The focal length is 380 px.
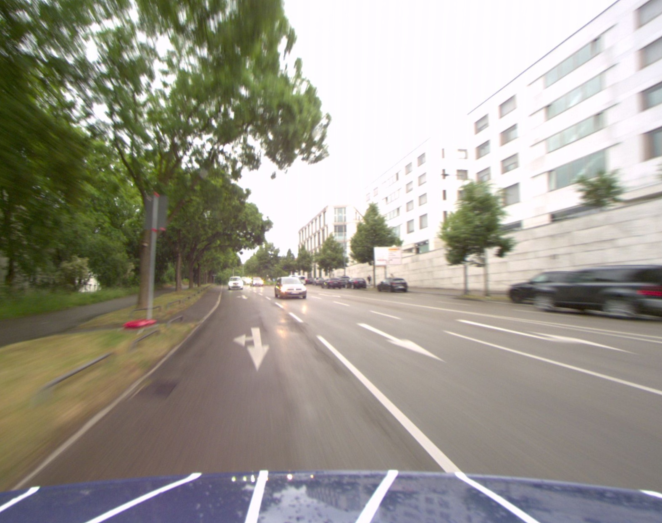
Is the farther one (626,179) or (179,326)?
(626,179)

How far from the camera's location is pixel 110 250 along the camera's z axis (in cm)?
2571

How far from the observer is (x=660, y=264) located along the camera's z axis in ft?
79.4

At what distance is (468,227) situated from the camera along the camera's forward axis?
28.6 metres

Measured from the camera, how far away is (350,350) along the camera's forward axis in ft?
28.0

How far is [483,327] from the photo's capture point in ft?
40.4

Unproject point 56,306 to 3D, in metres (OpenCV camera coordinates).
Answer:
(-11.88, 1.91, 14.52)

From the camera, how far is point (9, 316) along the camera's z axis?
36.7ft

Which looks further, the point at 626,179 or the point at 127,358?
the point at 626,179

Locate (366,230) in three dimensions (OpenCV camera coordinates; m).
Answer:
(3.37, -3.41, 44.65)

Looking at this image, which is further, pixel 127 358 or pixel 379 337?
pixel 379 337

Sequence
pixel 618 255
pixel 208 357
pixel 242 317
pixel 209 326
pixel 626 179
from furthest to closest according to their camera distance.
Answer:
1. pixel 626 179
2. pixel 618 255
3. pixel 242 317
4. pixel 209 326
5. pixel 208 357

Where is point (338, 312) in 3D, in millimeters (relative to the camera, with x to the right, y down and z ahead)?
(112, 2247, 16793)

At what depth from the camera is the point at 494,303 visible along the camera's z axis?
2538 centimetres

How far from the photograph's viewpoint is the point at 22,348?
6.74 metres

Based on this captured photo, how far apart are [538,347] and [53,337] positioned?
1171cm

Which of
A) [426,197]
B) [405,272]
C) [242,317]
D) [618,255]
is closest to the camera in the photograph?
[242,317]

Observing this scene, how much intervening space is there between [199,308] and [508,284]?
2661 cm

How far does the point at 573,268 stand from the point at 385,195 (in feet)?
147

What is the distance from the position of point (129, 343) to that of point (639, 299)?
15663mm

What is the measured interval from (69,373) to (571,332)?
12441 mm

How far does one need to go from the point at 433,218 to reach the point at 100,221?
4233 cm

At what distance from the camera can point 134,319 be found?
1188 centimetres
